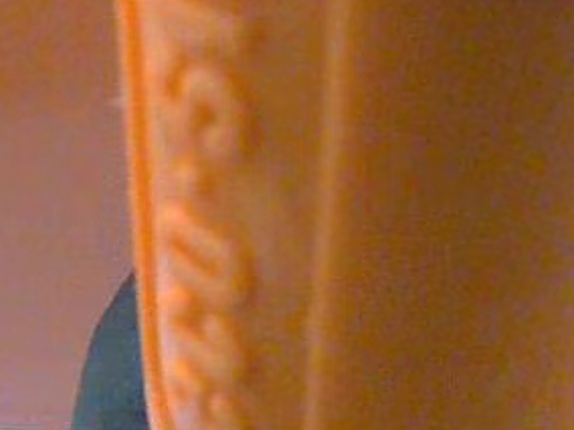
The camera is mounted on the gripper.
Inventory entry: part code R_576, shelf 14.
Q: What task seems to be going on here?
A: The camera is held very close to a surface with raised markings, but no clear task can be made out.
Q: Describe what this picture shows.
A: A blurry close-up of an orange surface with raised characters running along it, with a dark rounded shape at the lower left against a pinkish-brown background.
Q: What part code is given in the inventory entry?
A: R_576
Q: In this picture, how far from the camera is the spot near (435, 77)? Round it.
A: roughly 5cm
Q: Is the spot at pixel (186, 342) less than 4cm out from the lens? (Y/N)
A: N
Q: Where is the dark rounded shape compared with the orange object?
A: Next to its left edge, near the bottom
